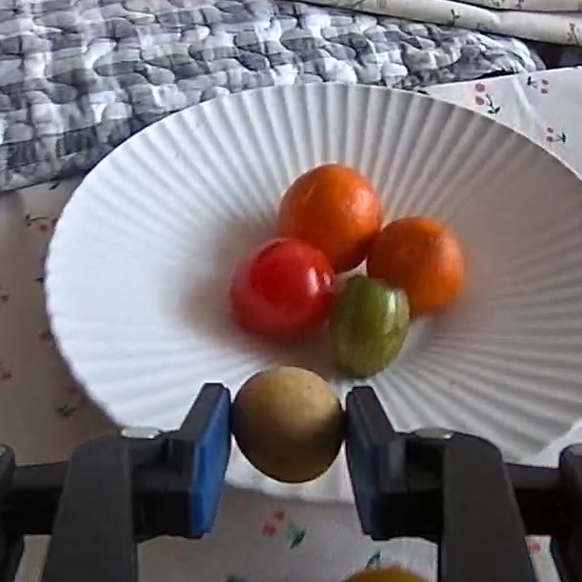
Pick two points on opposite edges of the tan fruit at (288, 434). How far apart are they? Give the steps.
True size ~ 2.4 cm
Endpoints: (288, 366), (288, 484)
Size in pixels = 484 - 366 = 118 px
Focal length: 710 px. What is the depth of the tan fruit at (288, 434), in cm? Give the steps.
Distance from the camera = focal length * true size / size in pixels = 710 * 2.4 / 118 = 14.4 cm
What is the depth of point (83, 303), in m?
0.235
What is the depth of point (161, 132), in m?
0.306
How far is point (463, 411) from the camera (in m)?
0.216
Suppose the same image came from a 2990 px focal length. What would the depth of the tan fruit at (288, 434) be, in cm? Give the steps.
Distance from the camera = focal length * true size / size in pixels = 2990 * 2.4 / 118 = 60.8 cm
